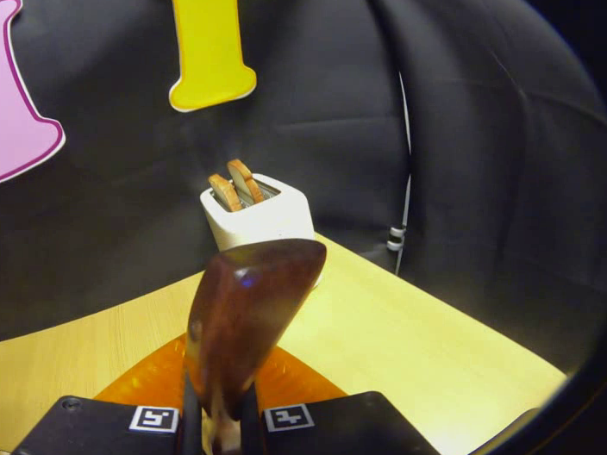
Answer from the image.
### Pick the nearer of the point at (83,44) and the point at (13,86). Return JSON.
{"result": "point at (13,86)"}

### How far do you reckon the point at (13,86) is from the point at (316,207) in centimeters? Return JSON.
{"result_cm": 58.1}

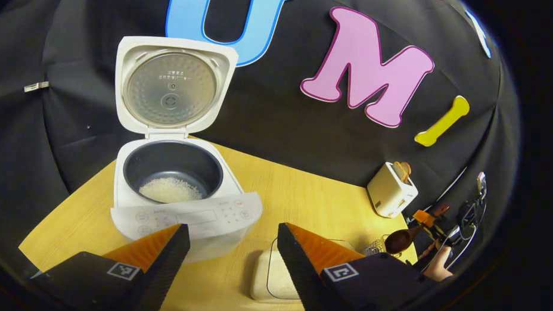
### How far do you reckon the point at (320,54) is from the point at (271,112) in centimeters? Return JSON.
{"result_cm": 24.0}

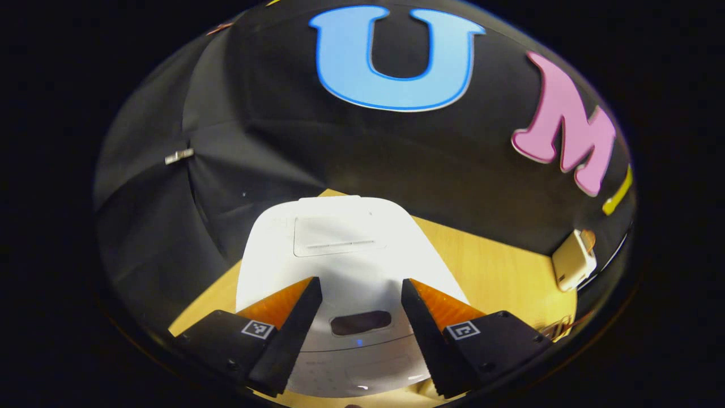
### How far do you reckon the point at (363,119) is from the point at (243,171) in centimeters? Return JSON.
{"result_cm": 45.9}

